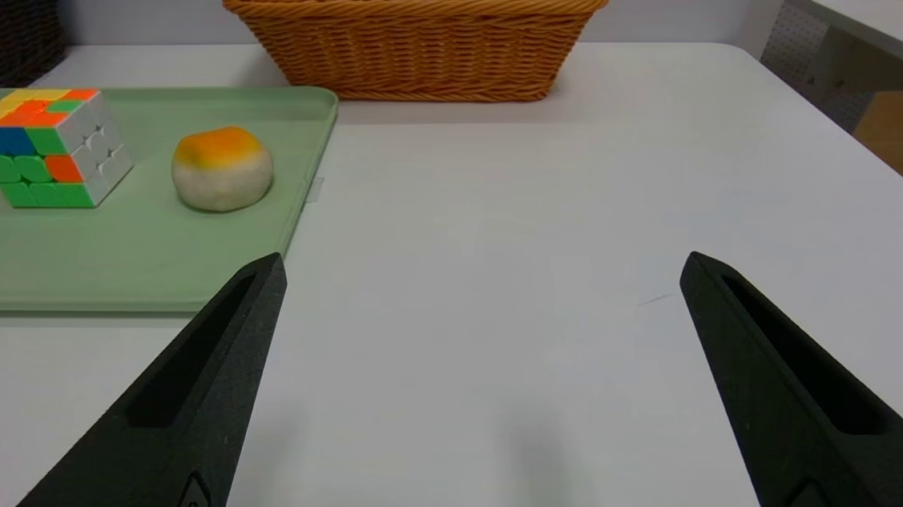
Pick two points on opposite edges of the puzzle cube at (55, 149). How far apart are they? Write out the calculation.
True size ≈ 8.6 cm
Edges: (18, 90), (91, 207)
Apparent size = √((91 - 18)² + (207 - 90)²) = 138 px
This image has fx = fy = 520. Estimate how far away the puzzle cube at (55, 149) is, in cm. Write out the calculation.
Depth = focal length × true size / apparent size = 520 × 8.6 / 138 = 32.4 cm
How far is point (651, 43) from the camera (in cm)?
56.9
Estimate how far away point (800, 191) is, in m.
0.349
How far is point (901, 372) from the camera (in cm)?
23.6
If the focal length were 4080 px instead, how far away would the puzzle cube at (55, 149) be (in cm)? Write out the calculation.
Depth = focal length × true size / apparent size = 4080 × 8.6 / 138 = 254.3 cm
